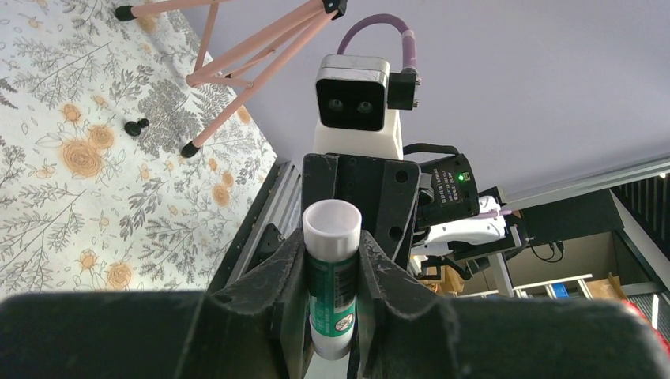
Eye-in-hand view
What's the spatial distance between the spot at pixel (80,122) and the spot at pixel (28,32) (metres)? Straight line: 0.107 meters.
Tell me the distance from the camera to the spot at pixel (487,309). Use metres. Roughly 0.033 meters.
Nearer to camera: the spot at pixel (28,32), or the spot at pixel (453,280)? That would be the spot at pixel (28,32).
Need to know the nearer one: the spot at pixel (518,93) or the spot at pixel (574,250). The spot at pixel (518,93) is nearer the lens.
